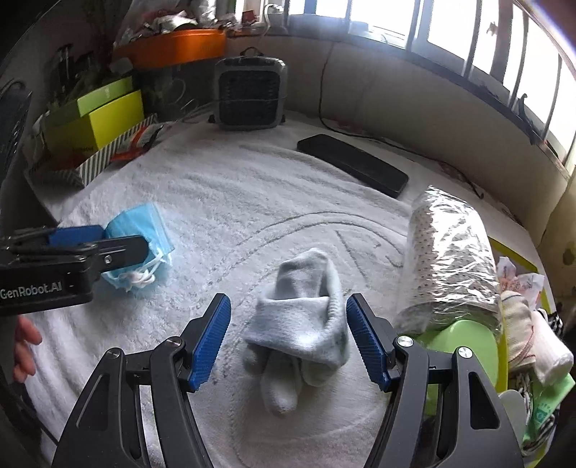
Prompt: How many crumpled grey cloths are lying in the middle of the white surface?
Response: There is one crumpled grey cloth in the middle.

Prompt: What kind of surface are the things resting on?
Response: They are resting on a pale, whitish surface with a slightly mottled look.

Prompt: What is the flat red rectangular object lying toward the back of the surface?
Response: The flat rectangular object toward the back is black, not red.

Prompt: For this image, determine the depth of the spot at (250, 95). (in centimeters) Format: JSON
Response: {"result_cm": 28.7}

